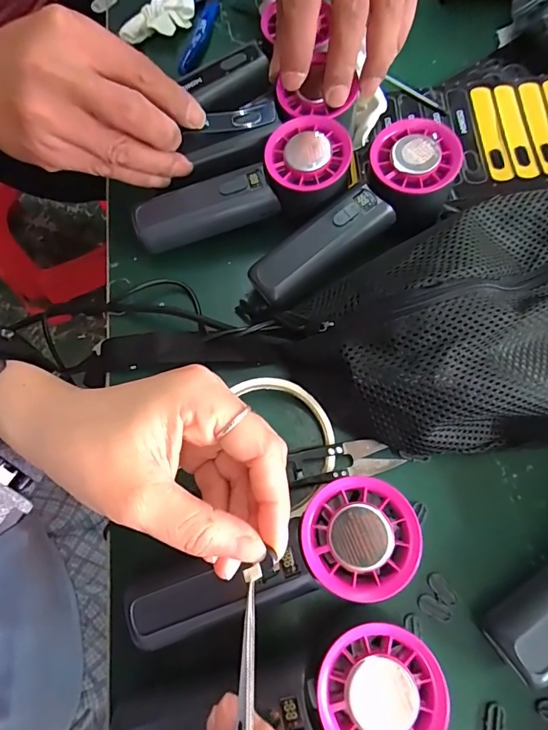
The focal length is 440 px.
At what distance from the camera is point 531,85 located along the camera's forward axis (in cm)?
35.7

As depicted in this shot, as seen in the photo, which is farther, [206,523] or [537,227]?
[537,227]

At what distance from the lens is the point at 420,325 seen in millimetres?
237

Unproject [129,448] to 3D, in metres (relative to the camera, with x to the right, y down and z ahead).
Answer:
(-0.055, 0.032, 0.166)

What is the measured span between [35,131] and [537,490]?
375mm

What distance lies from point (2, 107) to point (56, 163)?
0.127 ft

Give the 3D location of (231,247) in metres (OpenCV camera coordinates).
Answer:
(-0.032, -0.089, 0.331)

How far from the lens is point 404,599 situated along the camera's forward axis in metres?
0.253

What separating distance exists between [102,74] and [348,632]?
32.7 cm

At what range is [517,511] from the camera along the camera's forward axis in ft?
0.885

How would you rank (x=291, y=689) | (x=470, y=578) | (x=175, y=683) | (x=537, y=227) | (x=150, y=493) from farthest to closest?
(x=537, y=227) > (x=470, y=578) > (x=175, y=683) > (x=291, y=689) > (x=150, y=493)

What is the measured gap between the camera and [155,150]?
28.9 cm

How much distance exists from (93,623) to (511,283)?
1.187ft

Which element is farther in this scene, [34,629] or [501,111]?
[501,111]

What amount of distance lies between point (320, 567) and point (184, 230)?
232 mm

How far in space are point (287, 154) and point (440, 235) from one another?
0.115 meters

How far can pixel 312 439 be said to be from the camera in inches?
11.11

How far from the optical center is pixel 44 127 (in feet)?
0.844

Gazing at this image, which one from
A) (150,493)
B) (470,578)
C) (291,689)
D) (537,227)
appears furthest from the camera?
(537,227)

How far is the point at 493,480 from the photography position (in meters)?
0.276

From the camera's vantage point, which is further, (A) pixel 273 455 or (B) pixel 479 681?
(B) pixel 479 681

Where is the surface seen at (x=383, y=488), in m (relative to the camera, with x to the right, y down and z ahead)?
(0.056, 0.063, 0.222)

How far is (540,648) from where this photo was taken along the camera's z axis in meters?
0.219
